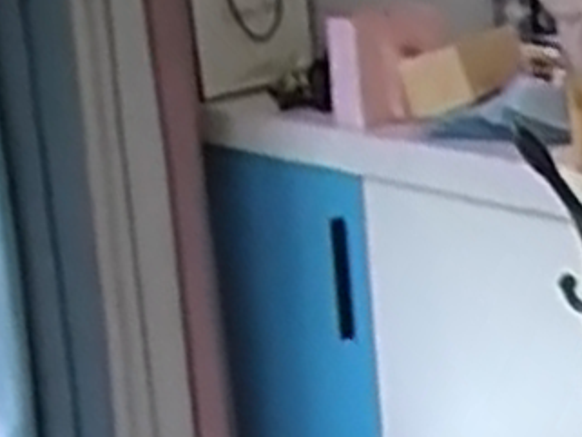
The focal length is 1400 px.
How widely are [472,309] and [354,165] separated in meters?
0.234

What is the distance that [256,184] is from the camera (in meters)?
1.675

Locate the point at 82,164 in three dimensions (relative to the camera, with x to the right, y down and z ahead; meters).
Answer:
(-0.244, -0.064, 1.645)

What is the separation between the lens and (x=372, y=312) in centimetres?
165.8

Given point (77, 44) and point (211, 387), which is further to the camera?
point (211, 387)

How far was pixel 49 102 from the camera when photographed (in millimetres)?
1613

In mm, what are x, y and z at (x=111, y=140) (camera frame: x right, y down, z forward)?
(-210, -91, 1647)

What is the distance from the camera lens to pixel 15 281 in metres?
1.669

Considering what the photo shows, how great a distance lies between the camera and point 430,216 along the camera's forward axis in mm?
1593

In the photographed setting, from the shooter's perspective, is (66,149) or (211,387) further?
(211,387)

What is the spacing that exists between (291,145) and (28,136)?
0.999ft

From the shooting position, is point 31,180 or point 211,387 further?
point 211,387

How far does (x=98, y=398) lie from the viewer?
1788mm

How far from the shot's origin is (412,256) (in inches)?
64.01

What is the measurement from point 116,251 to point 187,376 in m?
0.216

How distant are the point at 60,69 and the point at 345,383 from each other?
1.677ft

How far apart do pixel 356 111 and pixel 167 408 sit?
1.653 ft

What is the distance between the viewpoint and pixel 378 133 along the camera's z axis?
5.117 feet

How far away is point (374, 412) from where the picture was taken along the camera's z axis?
1714 millimetres

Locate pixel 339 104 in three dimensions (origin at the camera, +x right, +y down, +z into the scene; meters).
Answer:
(0.056, -0.131, 1.601)

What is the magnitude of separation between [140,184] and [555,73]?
0.526 m
